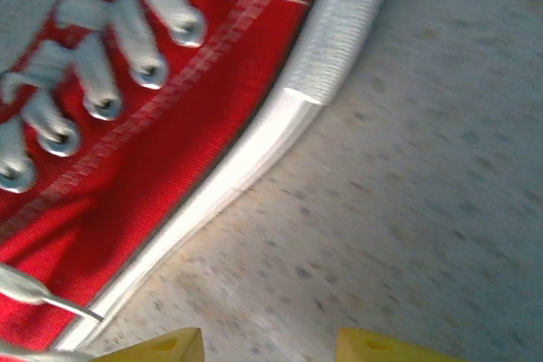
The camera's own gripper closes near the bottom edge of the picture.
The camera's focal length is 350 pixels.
Report the distance the sole at 245,176 lies ahead of the fingertips along the gripper's heading.
=> That'd be 4.0 cm.
How far do you have to raise or lower the gripper, in its own frame, to point straight at the sole at 245,176?
=> Should be 3.3 cm up.
Give me the side offset to the sole at 245,176, measured from the fingertips.
=> Just about 0.8 cm left.
